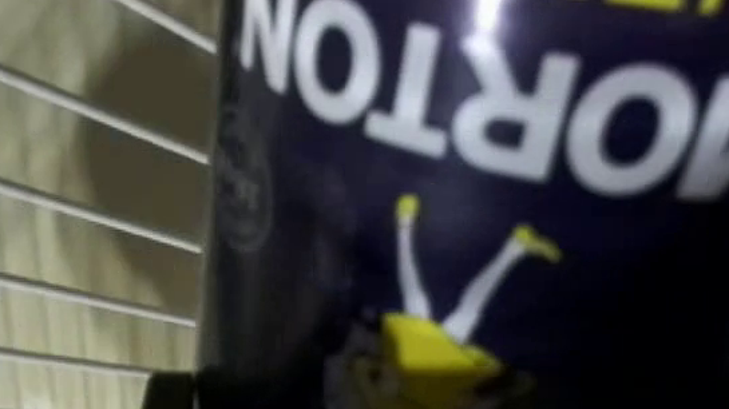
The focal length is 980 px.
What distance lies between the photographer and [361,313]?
11.2 centimetres

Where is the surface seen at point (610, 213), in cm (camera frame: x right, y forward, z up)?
(2.4, 10.1, -0.1)

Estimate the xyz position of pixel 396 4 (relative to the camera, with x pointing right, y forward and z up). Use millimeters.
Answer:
(3, 96, 19)

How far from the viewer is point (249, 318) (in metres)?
0.12

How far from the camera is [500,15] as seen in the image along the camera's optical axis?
9.3 cm

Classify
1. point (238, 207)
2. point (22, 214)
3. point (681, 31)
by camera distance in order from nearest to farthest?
point (681, 31), point (238, 207), point (22, 214)

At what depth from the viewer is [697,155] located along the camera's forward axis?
10.0 cm

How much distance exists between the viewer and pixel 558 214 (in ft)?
0.33

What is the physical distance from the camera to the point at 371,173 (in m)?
0.10

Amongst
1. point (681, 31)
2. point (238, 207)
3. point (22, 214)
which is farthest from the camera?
point (22, 214)

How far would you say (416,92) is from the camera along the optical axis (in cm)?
9.9

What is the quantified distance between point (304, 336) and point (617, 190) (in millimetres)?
40

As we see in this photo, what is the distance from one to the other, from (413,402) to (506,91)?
0.04 m

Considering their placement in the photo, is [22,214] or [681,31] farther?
[22,214]

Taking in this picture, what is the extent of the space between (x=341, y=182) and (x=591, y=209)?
26mm

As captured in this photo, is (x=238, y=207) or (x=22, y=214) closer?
(x=238, y=207)

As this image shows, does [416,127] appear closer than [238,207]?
Yes

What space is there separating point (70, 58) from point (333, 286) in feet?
1.62

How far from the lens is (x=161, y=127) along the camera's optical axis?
528 mm

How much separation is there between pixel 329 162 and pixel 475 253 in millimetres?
18

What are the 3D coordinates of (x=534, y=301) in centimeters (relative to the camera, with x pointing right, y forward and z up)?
(1.8, 10.6, -1.0)

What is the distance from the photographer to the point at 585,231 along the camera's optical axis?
0.10 m
